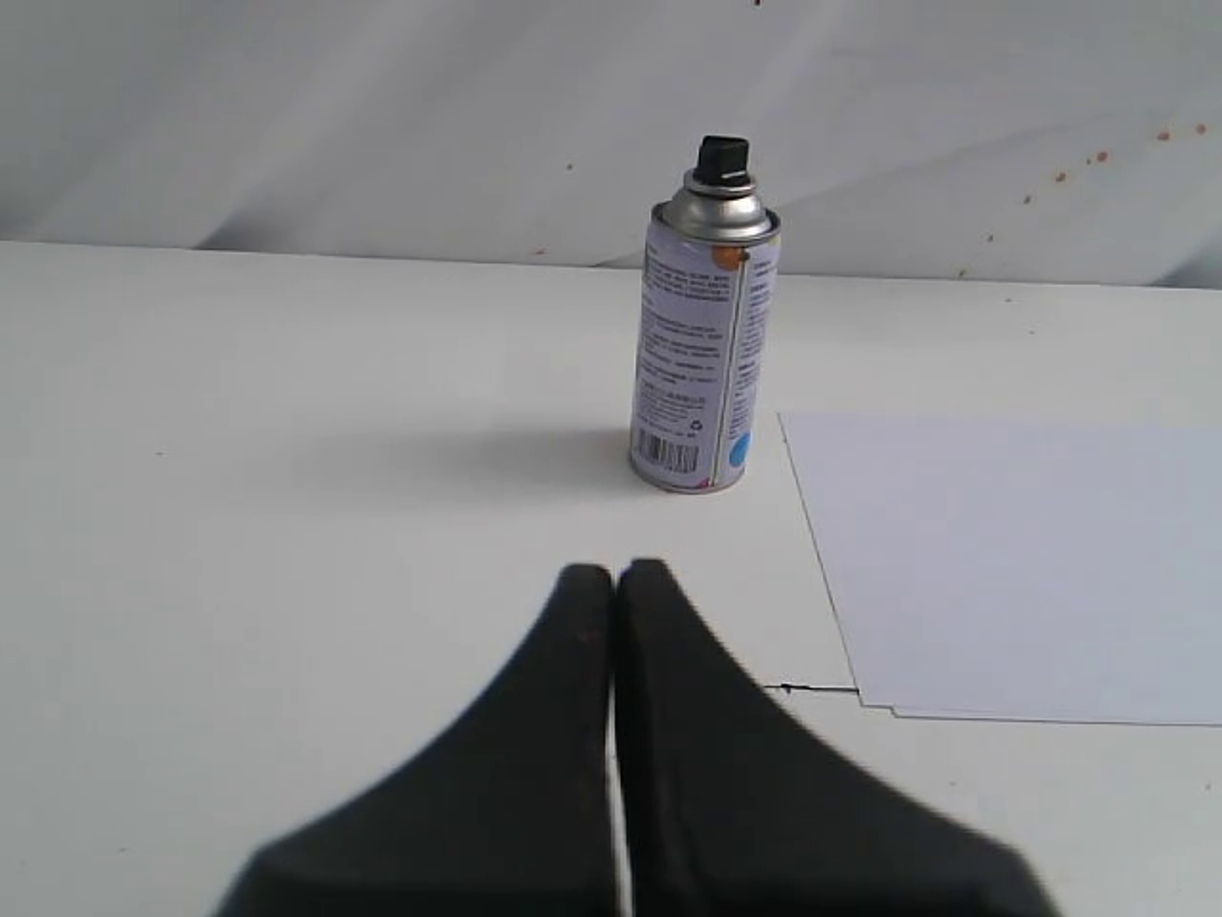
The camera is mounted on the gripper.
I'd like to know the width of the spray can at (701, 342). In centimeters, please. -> 5.7
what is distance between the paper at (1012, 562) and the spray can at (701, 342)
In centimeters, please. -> 17.2
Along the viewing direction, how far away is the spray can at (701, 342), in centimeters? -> 41.8
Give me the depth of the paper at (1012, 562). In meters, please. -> 0.427
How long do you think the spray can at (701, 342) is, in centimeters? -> 16.5
